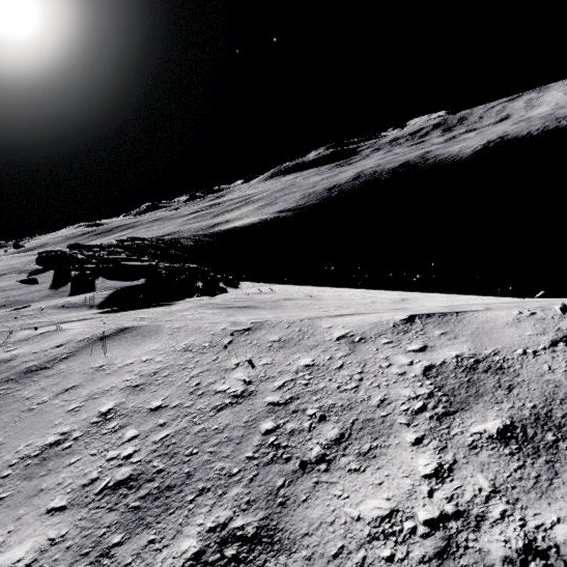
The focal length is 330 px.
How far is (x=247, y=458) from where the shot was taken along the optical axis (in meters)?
1.43

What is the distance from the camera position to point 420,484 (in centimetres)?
110

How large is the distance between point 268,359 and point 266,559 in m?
1.23

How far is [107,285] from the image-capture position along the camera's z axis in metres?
11.3

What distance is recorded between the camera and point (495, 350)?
66.8 inches

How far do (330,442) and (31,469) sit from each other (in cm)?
148

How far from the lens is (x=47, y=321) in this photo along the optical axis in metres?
5.57

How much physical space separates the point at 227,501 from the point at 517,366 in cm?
141

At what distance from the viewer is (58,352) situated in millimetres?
3282

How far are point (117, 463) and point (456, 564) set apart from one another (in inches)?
56.0

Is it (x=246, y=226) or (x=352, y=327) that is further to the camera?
(x=246, y=226)

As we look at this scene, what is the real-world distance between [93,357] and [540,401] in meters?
3.14

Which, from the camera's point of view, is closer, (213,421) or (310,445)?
(310,445)

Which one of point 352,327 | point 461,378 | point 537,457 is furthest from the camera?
point 352,327

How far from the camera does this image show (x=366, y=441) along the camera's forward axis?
1356 mm

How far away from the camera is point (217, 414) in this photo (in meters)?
1.78

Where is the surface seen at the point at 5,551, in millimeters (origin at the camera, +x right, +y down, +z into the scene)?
(-1007, 978, 1309)

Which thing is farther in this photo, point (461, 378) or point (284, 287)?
point (284, 287)

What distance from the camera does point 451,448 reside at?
3.96ft

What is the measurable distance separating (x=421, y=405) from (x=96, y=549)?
1.33 metres

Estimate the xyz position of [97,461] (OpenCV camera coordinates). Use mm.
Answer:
(-870, 842, 1655)

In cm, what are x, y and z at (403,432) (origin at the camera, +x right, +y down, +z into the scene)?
(49, 61, 135)

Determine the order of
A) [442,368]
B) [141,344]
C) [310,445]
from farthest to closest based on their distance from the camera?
1. [141,344]
2. [442,368]
3. [310,445]
